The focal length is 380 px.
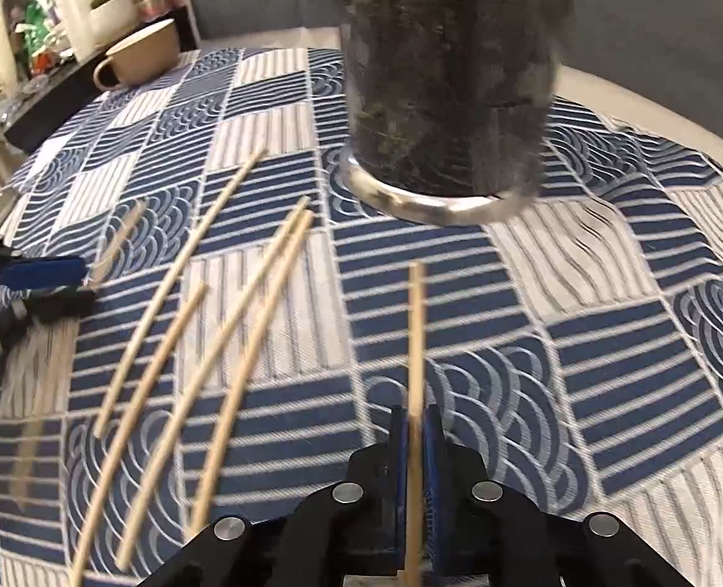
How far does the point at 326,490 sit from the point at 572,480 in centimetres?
9.0

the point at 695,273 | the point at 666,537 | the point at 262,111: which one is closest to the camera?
the point at 666,537

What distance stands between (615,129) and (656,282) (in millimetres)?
160

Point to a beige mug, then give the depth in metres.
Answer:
(142,59), 0.360 metres

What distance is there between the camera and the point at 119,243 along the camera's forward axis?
8.02 inches

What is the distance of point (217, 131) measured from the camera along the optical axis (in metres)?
0.264

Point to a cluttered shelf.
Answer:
[68, 7]

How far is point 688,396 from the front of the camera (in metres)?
0.114

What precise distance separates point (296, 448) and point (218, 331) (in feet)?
0.206

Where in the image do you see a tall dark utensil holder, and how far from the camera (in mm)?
(445, 68), 125 mm

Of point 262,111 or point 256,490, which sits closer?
point 256,490

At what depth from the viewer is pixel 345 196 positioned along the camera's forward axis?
0.653 feet

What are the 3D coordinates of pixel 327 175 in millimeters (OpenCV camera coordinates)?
(-20, -67, 211)

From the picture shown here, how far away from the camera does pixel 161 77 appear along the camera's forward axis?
390 mm

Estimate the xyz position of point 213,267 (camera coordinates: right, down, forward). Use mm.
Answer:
(-74, -14, 180)

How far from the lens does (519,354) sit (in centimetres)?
13.7

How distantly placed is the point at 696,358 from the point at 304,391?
174mm

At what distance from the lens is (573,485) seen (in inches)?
4.15

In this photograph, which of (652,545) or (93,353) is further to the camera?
(93,353)

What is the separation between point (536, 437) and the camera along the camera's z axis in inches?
4.65
